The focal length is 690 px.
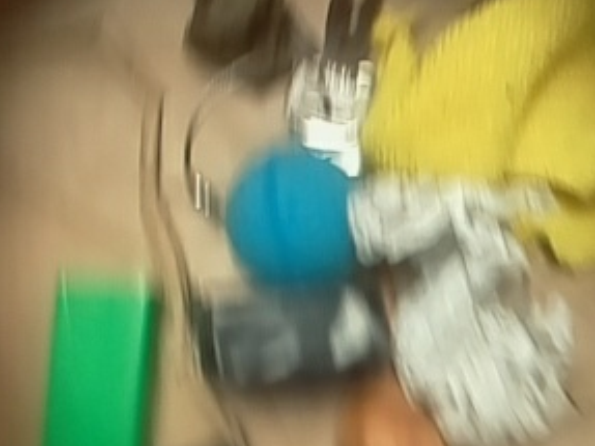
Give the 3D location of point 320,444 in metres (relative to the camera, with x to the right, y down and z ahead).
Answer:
(0.007, 0.067, 0.202)

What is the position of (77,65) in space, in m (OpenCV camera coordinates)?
(-0.074, -0.054, 0.237)

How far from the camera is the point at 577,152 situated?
0.639 ft

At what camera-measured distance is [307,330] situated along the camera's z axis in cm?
18.3

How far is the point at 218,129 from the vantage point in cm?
23.0

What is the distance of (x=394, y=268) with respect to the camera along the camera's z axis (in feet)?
0.628

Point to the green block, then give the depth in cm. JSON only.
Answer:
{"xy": [102, 393], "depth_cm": 19.8}

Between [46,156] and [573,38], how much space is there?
0.167 meters

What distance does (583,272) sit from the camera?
204mm

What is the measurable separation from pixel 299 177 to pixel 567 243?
8.1 cm

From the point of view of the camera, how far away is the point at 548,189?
19.6cm

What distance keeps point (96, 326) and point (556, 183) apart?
13.9 centimetres

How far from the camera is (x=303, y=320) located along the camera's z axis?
184 millimetres

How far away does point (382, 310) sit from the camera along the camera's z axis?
0.616 ft

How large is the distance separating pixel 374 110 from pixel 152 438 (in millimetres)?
119
